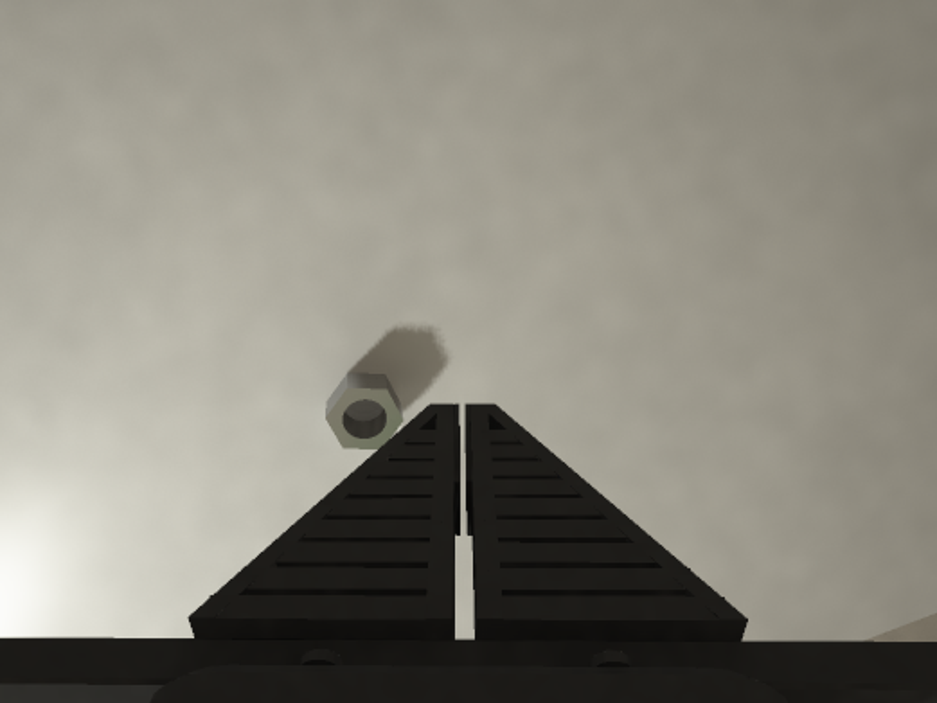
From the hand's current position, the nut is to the left.
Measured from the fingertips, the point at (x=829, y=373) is 225 mm away.
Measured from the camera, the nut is 255 mm away.
